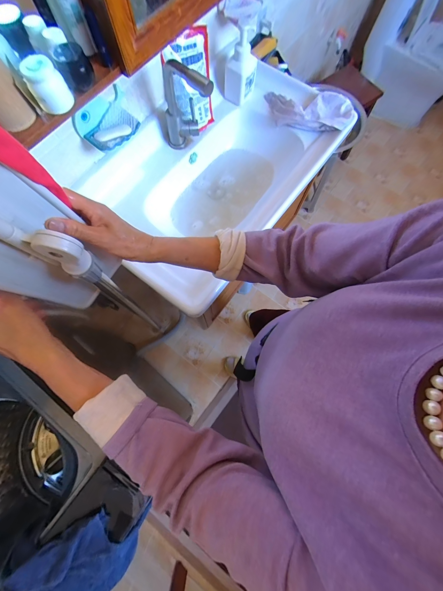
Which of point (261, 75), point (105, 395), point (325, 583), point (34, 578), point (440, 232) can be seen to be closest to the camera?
point (325, 583)

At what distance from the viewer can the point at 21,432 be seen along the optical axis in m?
0.875

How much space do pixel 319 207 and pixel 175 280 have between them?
1.404m

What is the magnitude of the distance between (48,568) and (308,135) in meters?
1.127

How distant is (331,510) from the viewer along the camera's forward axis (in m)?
0.192

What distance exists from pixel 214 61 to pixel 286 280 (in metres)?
0.793

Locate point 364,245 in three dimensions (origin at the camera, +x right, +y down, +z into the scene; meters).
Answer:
(0.160, -0.056, 0.272)

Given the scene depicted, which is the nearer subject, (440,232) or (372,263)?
(440,232)

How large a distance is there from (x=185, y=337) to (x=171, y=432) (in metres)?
1.110

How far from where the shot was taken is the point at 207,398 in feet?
4.225

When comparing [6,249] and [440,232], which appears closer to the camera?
[440,232]

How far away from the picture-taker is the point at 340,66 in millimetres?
1688

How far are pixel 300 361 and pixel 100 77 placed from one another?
62.0cm

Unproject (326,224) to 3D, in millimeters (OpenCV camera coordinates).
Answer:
(155, -105, 360)

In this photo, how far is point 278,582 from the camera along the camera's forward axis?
0.179m

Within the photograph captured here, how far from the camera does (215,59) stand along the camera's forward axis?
737 millimetres

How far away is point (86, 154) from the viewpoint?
618 mm

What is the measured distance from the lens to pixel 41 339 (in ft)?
0.964

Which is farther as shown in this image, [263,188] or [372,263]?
[263,188]

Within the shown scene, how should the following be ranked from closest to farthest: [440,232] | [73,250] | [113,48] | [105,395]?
1. [440,232]
2. [73,250]
3. [105,395]
4. [113,48]

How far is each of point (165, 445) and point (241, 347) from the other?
43.82 inches

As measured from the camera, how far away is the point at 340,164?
1771 millimetres

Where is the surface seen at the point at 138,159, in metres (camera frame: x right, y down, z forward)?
(-0.255, -0.416, 0.742)
